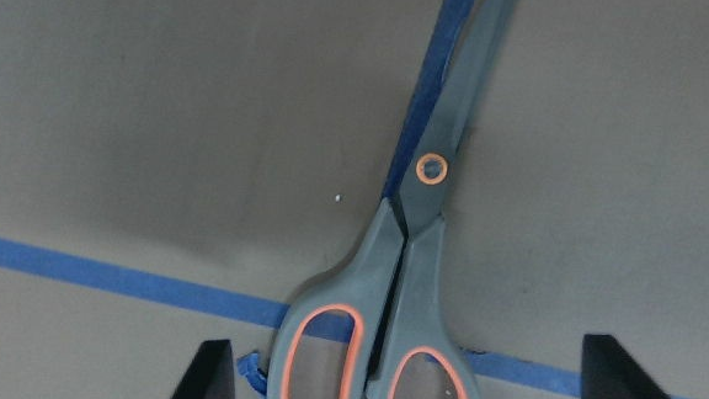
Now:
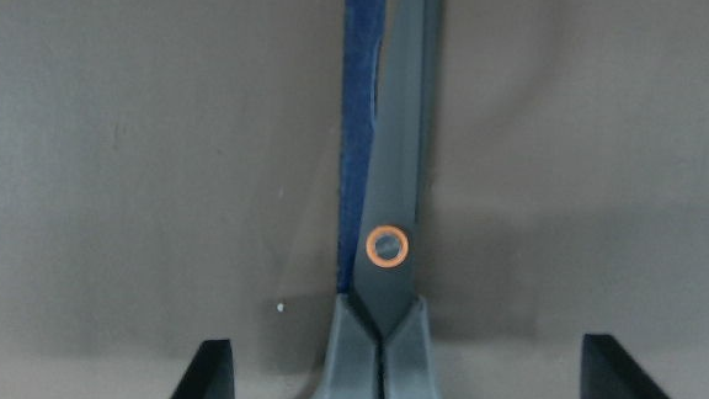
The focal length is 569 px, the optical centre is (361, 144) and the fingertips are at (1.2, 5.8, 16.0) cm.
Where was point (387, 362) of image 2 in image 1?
[407, 255]
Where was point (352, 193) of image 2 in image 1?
[413, 126]
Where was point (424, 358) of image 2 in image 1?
[434, 260]
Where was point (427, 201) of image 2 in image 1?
[467, 144]
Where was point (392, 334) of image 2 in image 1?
[416, 235]
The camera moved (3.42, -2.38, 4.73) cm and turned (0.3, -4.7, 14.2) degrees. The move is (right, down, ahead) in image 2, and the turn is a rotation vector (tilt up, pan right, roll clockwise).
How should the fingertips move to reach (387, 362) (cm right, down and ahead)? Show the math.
Match in image 1: (407, 255)
Lens distortion: small
Without the rotation = (407, 255) rotated by (-0.3, 4.7, -14.2) degrees = (481, 239)
Disparity in y = 239 - 362 = -123 px
Pixels from centre = 239 - 144 = 95 px
Depth = (focal length · move down - pixels from centre · move ahead) / disparity = (569 · (-2.38) - 95 · 4.73) / (-123) = (-1354.22 - 449.35) / (-123) = -1803.57 / (-123) = 14.7 cm
Right of the camera = (x - centre x) · depth / focal length = (387 - 361) · 14.7 / 569 = 0.7 cm
Down from the camera = (y - centre y) · depth / focal length = (362 - 144) · 14.7 / 569 = 5.6 cm
Offset = (right, down, depth) - fingertips = (0.7, 5.6, 14.7) - (1.2, 5.8, 16.0) = (-0.5, -0.2, -1.3) cm
Between the fingers? yes
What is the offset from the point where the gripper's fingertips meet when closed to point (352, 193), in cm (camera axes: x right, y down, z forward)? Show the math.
Match in image 1: (413, 126)
Lens distortion: small
Without the rotation = (413, 126) rotated by (-0.3, 4.7, -14.2) degrees = (454, 111)
Disparity in x = 454 - 352 = 102 px
Pixels from centre = 454 - 361 = 93 px
Depth = (focal length · move right - pixels from centre · move ahead) / disparity = (569 · 3.42 - 93 · 4.73) / 102 = (1945.98 - 439.89) / 102 = 1506.09 / 102 = 14.8 cm
Right of the camera = (x - centre x) · depth / focal length = (352 - 361) · 14.8 / 569 = -0.2 cm
Down from the camera = (y - centre y) · depth / focal length = (193 - 144) · 14.8 / 569 = 1.3 cm
Offset = (right, down, depth) - fingertips = (-0.2, 1.3, 14.8) - (1.2, 5.8, 16.0) = (-1.4, -4.5, -1.2) cm
Between the fingers? no
